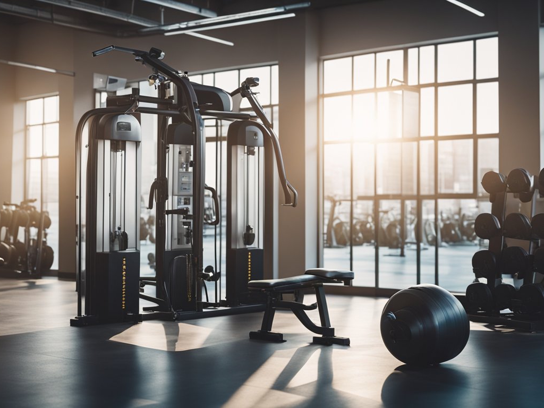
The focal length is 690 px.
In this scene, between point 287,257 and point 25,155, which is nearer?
point 287,257

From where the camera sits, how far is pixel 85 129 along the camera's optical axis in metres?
11.8

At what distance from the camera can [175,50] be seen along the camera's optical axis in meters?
11.3

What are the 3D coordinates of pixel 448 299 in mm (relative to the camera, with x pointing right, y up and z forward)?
(1217, -663, 4829)

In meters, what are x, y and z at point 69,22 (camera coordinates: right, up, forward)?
(-3.13, 2.81, 10.61)

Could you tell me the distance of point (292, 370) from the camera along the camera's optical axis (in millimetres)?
4636

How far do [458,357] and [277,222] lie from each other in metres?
5.02

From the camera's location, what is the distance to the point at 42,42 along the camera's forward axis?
41.8 feet

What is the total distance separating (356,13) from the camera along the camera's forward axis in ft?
31.9

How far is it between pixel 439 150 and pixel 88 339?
5464mm

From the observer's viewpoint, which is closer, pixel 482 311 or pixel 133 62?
pixel 482 311

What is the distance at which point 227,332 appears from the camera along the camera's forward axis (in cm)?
622

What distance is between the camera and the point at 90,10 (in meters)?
9.45

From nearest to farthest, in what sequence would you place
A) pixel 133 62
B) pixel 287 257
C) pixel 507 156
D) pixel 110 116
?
pixel 110 116
pixel 507 156
pixel 287 257
pixel 133 62

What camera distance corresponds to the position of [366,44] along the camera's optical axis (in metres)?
9.65

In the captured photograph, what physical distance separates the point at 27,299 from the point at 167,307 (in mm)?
2611

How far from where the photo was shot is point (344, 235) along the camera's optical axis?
1000cm

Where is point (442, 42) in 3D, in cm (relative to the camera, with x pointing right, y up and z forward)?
(225, 212, 919)

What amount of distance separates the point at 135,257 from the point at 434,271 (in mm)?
4357

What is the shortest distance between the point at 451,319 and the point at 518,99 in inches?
175

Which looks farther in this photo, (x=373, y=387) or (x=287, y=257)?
(x=287, y=257)

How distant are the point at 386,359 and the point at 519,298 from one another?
2.39 metres

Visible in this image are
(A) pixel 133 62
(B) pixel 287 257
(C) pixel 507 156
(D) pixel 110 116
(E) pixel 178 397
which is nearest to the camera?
(E) pixel 178 397
